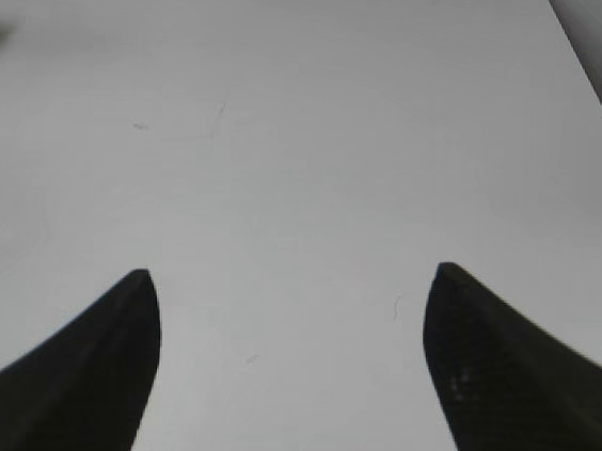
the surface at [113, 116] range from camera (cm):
44.5
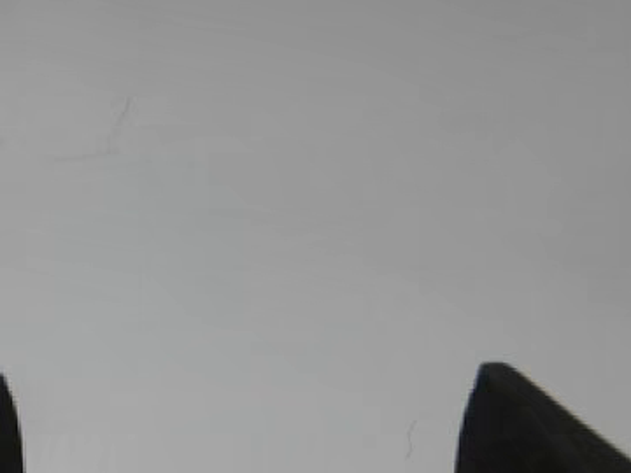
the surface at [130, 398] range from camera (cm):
34.9
